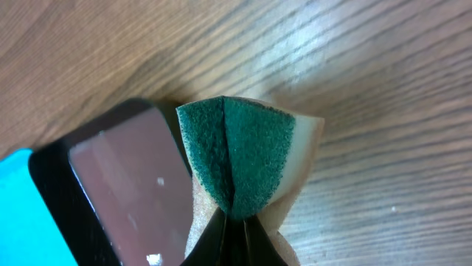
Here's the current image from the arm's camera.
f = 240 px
how far till the fingertips are even with the green sponge near x=238, y=136
Use mm. -> 6
Are the gripper and the green sponge near x=238, y=136 aligned to within 10 millimeters? -> no
